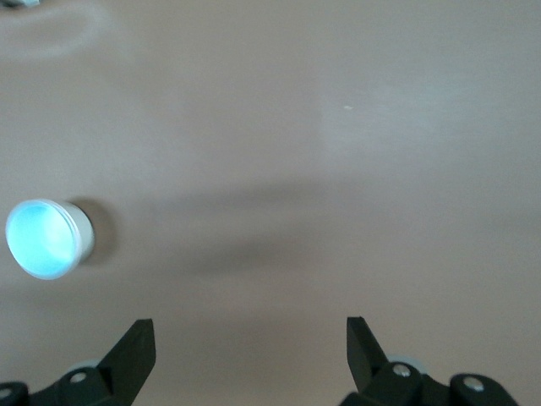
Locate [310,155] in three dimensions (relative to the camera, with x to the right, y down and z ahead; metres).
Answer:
(0.054, -0.070, 0.468)

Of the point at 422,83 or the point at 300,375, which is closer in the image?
the point at 422,83

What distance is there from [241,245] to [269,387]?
24.6 centimetres

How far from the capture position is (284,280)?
1.658 feet

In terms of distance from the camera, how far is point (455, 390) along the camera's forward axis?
9.4cm

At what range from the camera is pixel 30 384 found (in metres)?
0.635

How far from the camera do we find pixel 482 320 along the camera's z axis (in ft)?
1.498

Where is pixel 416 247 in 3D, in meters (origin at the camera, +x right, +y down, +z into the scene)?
(0.202, 0.061, 0.458)

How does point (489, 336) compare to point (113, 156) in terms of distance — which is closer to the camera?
point (489, 336)

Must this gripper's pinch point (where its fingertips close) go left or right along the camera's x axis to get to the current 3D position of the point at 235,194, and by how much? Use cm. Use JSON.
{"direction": "left", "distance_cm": 4.6}

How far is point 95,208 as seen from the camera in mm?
551

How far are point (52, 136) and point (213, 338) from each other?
432 millimetres

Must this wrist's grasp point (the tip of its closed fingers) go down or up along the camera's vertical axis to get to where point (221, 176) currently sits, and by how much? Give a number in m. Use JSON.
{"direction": "up", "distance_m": 0.102}

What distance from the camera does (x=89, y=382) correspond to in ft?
0.332

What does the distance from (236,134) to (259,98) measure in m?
0.061

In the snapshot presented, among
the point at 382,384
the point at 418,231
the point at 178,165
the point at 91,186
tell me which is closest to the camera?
the point at 382,384

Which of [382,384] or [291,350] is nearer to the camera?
[382,384]

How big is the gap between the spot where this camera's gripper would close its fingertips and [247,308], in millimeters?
378

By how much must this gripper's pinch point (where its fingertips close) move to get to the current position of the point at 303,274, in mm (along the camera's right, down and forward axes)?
(58, 47, 334)

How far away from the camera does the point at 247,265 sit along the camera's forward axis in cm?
51.3

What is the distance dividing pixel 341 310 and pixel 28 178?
0.570 metres

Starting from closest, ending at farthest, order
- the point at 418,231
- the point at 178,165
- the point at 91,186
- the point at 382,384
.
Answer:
the point at 382,384
the point at 418,231
the point at 178,165
the point at 91,186

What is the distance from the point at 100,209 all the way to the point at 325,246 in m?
0.378

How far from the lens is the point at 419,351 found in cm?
48.0

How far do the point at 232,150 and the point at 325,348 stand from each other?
1.113ft

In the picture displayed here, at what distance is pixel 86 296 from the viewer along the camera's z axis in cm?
58.3

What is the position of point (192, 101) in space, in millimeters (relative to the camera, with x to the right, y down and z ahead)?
(-121, -154, 491)
